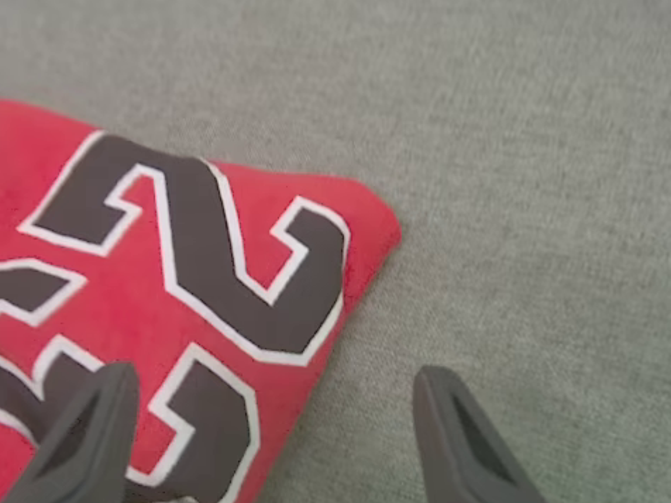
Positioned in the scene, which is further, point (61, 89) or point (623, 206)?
point (61, 89)

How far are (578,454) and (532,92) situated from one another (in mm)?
100

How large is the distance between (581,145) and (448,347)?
65 mm

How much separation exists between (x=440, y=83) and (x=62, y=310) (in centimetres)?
12.8

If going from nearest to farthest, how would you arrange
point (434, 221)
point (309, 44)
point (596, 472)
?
point (596, 472)
point (434, 221)
point (309, 44)

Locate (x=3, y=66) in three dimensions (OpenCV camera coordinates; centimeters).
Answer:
(-13.6, -7.6, 27.6)

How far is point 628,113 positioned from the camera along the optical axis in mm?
193

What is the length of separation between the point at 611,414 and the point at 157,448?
98 mm

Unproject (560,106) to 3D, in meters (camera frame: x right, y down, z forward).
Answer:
(0.061, -0.039, 0.200)

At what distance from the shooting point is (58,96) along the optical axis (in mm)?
256

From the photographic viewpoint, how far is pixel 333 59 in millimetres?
229

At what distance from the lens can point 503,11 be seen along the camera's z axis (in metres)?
0.222

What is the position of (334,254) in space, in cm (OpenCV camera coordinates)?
(-0.1, 0.1, 16.9)

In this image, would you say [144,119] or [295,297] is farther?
[144,119]

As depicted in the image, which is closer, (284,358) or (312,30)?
(284,358)

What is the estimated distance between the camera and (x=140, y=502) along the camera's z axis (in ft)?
0.445

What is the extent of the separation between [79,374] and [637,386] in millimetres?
120

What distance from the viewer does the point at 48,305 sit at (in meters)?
0.146

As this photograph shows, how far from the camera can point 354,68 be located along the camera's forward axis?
0.225m

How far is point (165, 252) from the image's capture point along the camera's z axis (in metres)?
0.155

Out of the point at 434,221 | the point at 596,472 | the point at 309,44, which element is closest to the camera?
the point at 596,472

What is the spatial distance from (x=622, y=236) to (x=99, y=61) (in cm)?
19.1

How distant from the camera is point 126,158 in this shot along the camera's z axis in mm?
172
